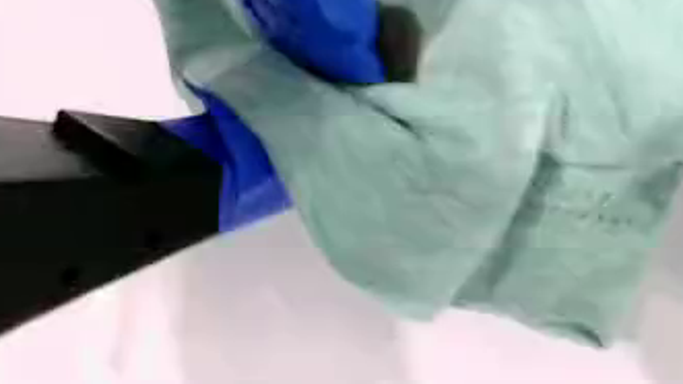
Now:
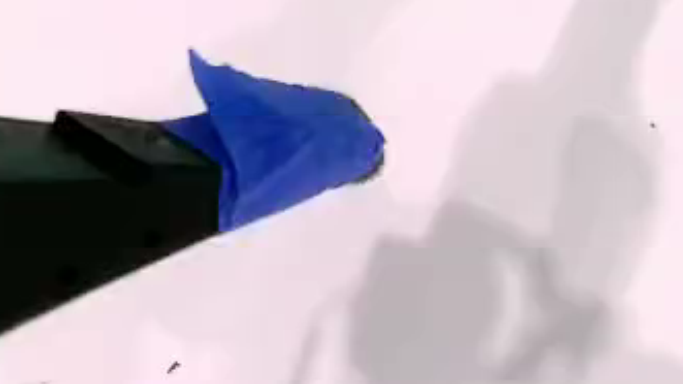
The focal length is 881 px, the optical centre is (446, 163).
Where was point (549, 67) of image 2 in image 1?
out of view
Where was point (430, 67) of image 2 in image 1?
out of view
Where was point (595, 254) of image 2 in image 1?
out of view
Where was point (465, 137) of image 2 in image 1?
out of view
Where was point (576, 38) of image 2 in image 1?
out of view
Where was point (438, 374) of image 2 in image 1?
out of view
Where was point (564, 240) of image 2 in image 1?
out of view
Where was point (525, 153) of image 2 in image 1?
out of view
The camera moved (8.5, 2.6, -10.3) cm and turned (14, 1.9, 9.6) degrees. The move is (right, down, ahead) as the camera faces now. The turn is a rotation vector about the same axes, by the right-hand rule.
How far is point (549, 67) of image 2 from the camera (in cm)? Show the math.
Same point in image 1: out of view, so can't triangulate
Depth ≈ 16.8 cm
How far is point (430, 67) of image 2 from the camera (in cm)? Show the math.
Same point in image 1: out of view, so can't triangulate
Depth ≈ 18.2 cm
